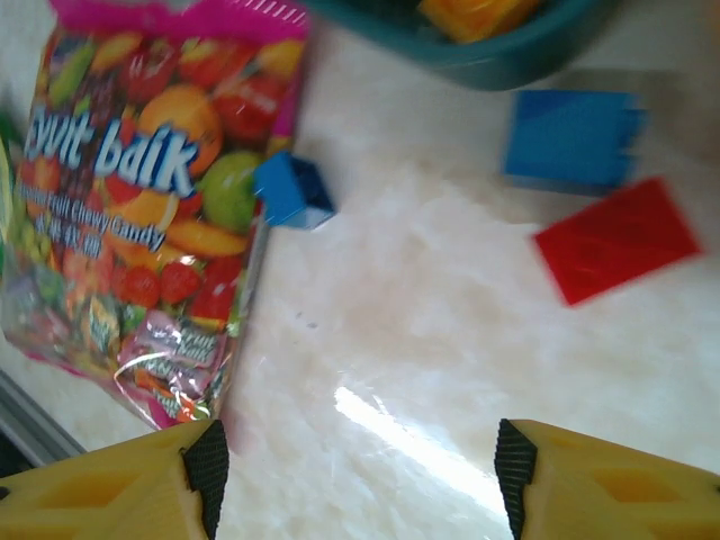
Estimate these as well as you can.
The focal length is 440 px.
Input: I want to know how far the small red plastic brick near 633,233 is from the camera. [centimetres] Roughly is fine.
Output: 16cm.
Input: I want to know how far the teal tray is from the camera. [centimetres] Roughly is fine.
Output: 15cm.
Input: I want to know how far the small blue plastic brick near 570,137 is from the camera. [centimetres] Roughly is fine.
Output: 16cm.
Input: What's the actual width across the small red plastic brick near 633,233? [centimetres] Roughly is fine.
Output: 3cm.
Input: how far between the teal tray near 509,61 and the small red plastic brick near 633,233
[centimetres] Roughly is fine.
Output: 8cm.
